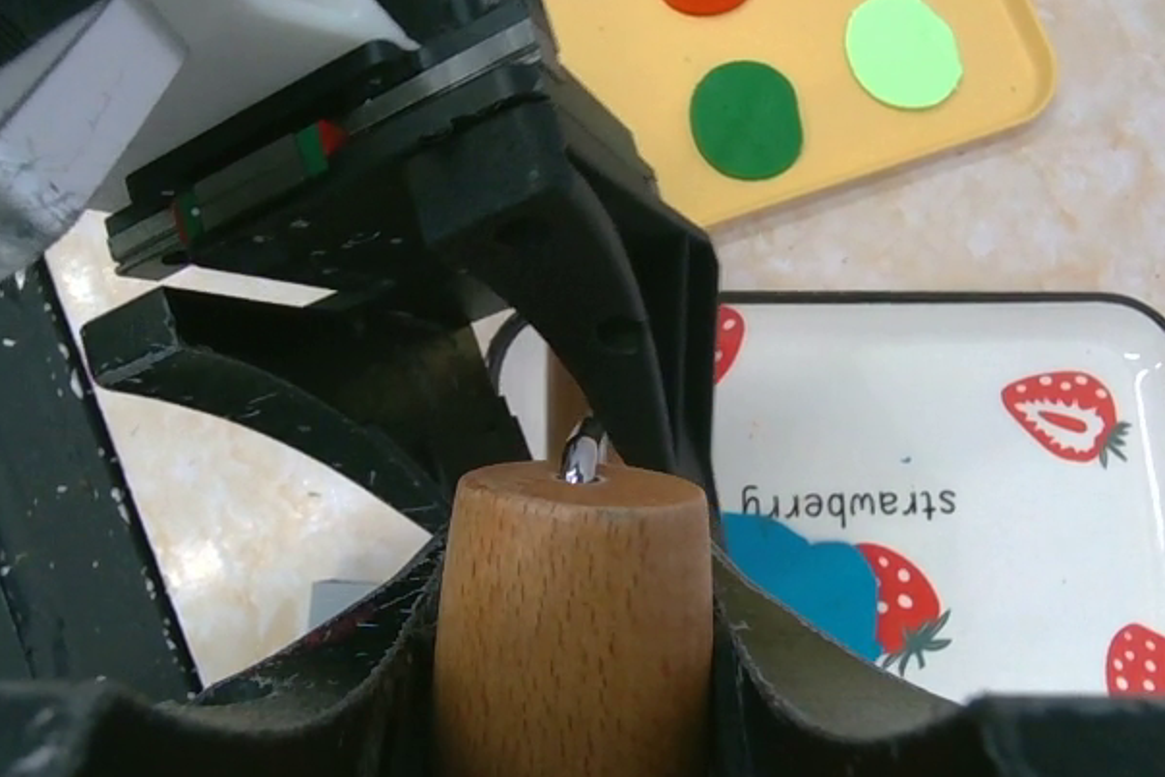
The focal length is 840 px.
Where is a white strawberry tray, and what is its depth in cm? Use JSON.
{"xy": [963, 476], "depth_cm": 41.8}
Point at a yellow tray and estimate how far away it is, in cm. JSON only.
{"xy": [640, 51], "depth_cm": 44.3}
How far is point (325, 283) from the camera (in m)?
0.153
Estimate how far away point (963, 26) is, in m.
0.455
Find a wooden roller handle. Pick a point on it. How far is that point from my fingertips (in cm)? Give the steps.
Where the fingertips would meet: at (575, 534), depth: about 14.9 cm
Wooden roller handle: at (570, 689), depth: about 8.4 cm
Forward = object depth - fingertip depth = 8.4 - 14.9 = -6.5 cm
Right of the fingertips: about 0.1 cm
Down from the fingertips: about 0.7 cm
Total distance = sqrt(forward^2 + right^2 + down^2) = sqrt((-6.5)^2 + 0.1^2 + 0.7^2) = 6.5 cm
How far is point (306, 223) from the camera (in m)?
0.125
